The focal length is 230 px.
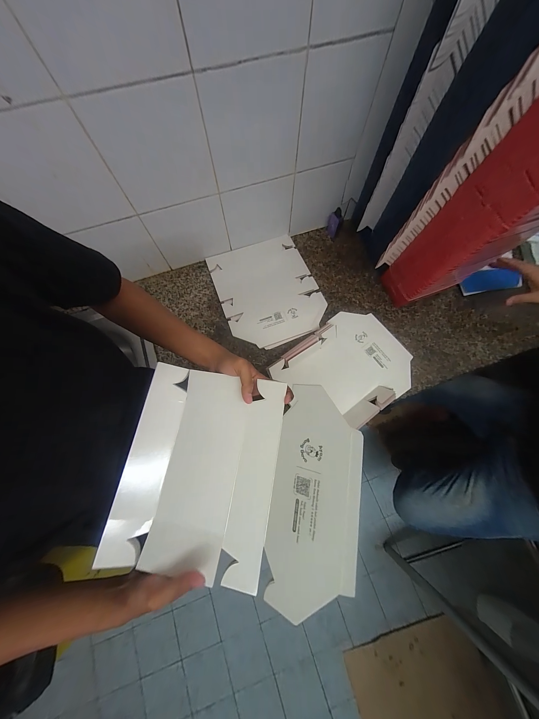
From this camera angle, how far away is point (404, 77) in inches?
19.17

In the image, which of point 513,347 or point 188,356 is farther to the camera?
point 513,347

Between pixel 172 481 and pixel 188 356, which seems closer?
pixel 172 481

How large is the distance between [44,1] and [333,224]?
2.239 feet

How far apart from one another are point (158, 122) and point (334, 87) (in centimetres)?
36.8

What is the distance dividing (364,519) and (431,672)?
631 mm

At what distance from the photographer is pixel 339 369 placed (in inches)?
24.90

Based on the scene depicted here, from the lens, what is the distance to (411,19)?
1.339 feet

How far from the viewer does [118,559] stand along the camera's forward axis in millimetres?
309

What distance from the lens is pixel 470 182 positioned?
1.342 feet

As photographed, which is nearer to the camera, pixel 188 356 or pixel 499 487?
pixel 188 356

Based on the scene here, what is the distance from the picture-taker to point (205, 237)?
639 mm

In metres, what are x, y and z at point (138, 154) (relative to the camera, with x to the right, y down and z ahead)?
(-0.256, -0.401, 0.449)

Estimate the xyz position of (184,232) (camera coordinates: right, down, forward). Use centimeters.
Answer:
(-22.8, -33.8, 61.0)

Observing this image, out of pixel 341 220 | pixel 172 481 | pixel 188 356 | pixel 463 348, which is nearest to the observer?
pixel 172 481

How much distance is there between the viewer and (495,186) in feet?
1.219

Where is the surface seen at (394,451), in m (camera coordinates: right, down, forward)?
(0.635, 0.469, 1.166)

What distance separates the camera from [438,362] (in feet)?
2.127

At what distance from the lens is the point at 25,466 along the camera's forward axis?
0.312 meters

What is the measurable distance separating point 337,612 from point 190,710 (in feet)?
2.559

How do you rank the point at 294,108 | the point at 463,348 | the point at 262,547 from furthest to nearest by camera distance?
the point at 463,348
the point at 294,108
the point at 262,547

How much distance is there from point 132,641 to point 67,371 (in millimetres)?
1593

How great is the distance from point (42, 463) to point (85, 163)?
525mm
